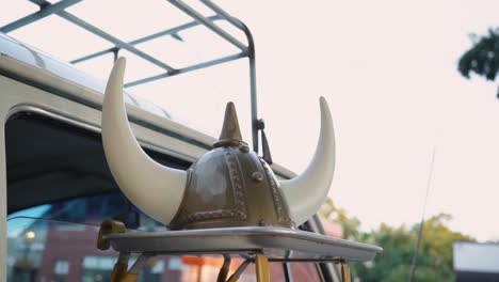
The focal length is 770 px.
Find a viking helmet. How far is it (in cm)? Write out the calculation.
Pixel: (214, 175)
Edge pixels: (106, 154), (325, 197)
Apparent size = √((325 - 106)² + (197 - 154)²) = 223 px
Physical size ≈ 35.6 cm
Depth = focal length × physical size / apparent size = 770 × 35.6 / 223 = 122.9 cm
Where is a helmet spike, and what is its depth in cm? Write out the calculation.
Pixel: (229, 128)
Edge pixels: (228, 145), (231, 103)
Apparent size = √((231 - 228)² + (145 - 103)²) = 42 px
Physical size ≈ 7.4 cm
Depth = focal length × physical size / apparent size = 770 × 7.4 / 42 = 135.7 cm
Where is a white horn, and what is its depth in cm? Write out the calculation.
Pixel: (135, 160)
Edge pixels: (110, 75), (167, 222)
Apparent size = √((167 - 110)² + (222 - 75)²) = 158 px
Physical size ≈ 24.5 cm
Depth = focal length × physical size / apparent size = 770 × 24.5 / 158 = 119.4 cm
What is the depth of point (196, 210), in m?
1.212
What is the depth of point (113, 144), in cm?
117.7
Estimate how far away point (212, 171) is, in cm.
124.4
